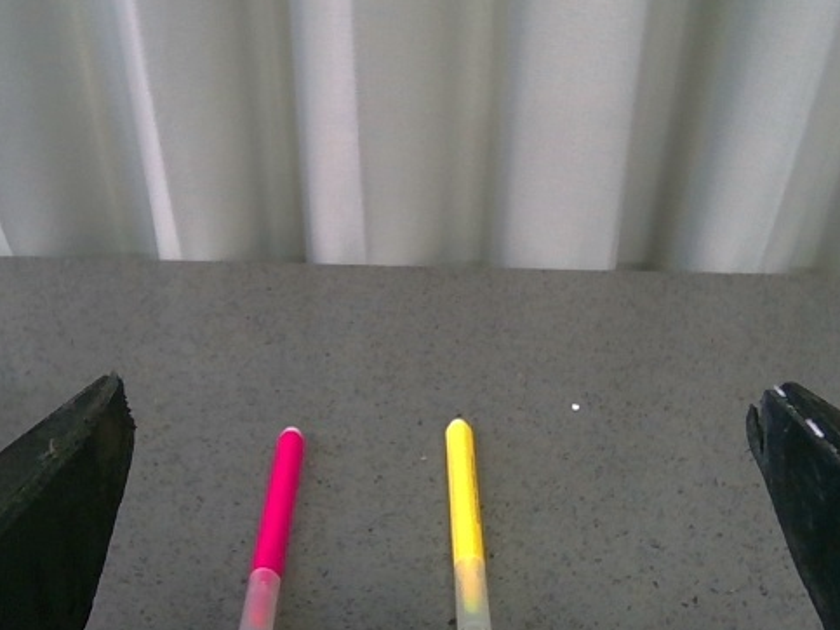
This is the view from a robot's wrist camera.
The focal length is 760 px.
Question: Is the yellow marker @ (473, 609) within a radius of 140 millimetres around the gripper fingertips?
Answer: no

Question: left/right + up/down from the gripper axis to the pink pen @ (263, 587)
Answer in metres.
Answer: Move 0.061 metres to the left and 0.260 metres down.

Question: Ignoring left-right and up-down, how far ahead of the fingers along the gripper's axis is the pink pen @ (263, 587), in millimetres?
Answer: 157 millimetres ahead.

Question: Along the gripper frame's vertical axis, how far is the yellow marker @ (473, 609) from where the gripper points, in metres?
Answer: Go 0.260 metres down.

